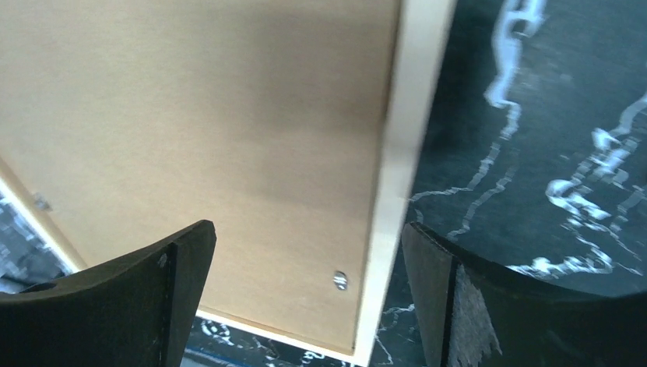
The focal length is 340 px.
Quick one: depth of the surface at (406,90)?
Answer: Somewhere near 13.9 centimeters.
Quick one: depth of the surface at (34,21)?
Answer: Somewhere near 17.7 centimeters.
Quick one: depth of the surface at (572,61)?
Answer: Somewhere near 12.5 centimeters.
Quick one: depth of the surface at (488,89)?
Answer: Somewhere near 14.1 centimeters.
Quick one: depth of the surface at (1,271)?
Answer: Somewhere near 53.3 centimeters.
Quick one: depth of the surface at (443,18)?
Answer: Somewhere near 12.0 centimeters.
